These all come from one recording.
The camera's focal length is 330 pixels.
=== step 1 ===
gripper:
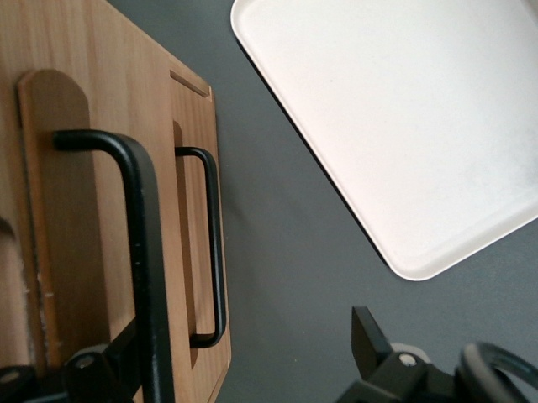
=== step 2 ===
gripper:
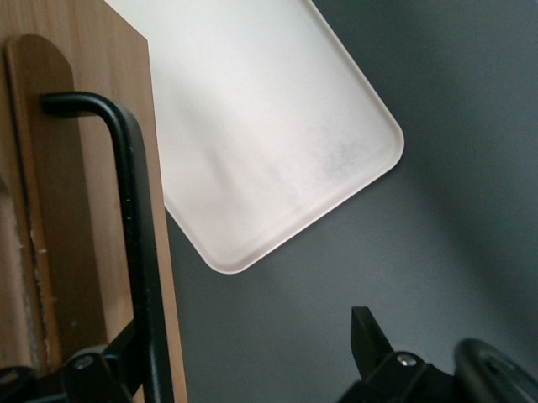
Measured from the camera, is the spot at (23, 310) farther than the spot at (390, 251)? no
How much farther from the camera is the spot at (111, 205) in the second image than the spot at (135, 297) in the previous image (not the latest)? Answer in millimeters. 51 millimetres
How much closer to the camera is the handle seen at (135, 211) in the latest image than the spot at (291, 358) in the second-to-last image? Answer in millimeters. 291 millimetres
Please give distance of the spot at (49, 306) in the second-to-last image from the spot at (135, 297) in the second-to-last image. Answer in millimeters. 32 millimetres
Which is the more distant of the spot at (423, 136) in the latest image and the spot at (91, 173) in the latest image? the spot at (423, 136) in the latest image
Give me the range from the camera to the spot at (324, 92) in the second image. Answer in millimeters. 360 millimetres
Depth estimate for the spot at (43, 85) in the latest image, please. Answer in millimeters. 123 millimetres
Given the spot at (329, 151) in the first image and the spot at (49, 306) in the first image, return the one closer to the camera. the spot at (49, 306) in the first image
